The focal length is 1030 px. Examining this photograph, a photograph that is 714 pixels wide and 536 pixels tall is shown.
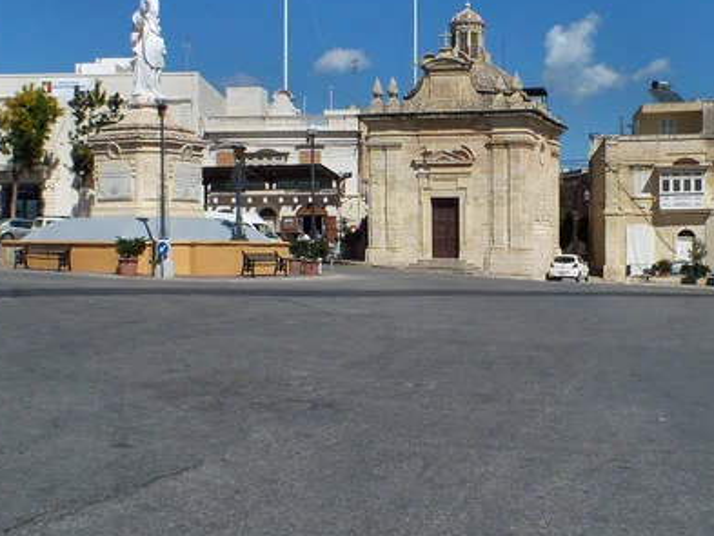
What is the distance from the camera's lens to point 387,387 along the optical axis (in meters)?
10.4

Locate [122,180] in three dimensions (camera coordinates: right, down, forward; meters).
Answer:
(-7.42, -2.78, 33.30)

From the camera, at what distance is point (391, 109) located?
49555 millimetres

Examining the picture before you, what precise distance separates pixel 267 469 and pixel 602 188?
173ft

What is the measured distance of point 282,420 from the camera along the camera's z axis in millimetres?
8633

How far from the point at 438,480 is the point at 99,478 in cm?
216

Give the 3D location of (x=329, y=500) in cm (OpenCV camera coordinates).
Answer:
(-16, 139, 619)

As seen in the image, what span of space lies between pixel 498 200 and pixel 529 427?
132 feet

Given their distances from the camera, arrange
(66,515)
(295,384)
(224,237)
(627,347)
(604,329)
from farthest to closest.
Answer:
1. (224,237)
2. (604,329)
3. (627,347)
4. (295,384)
5. (66,515)

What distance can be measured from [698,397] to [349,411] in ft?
12.0

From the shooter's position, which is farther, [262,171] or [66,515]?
[262,171]

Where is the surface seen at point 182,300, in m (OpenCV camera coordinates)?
(-3.38, 0.63, 20.35)

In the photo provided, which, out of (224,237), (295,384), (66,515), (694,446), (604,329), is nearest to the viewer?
(66,515)

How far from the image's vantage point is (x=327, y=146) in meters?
66.8

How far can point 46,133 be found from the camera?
60697 mm

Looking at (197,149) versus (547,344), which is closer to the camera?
(547,344)

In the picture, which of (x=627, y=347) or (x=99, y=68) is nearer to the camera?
(x=627, y=347)

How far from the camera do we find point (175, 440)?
7.80 meters

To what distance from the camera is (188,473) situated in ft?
22.4

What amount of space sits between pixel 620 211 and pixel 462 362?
45.1 meters

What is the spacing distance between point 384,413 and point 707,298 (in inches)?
859

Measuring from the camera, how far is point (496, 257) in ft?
156

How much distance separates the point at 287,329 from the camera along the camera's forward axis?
1565 cm
